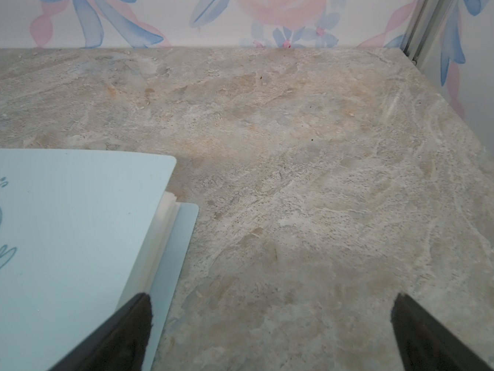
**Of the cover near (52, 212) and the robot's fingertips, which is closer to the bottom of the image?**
The robot's fingertips.

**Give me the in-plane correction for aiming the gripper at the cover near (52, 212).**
0.131 m left / 0.001 m up.

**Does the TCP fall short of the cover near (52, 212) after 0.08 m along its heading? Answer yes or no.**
No.

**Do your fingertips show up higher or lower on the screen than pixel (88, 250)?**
Lower.

